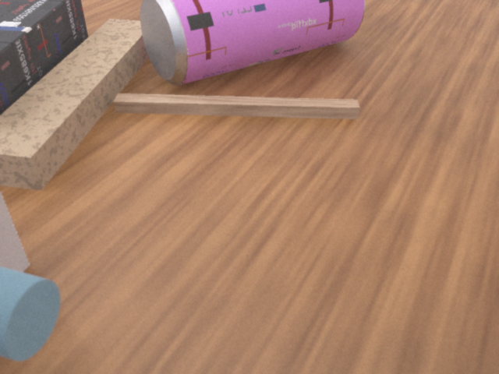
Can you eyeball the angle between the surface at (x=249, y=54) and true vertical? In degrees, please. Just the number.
22
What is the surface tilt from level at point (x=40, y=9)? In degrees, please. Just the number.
0
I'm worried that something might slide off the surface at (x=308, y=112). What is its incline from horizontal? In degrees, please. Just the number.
90
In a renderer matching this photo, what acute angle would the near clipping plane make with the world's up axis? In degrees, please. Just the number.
39
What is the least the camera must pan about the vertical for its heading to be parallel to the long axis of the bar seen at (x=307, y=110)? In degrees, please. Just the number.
89
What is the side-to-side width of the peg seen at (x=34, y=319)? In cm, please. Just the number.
2
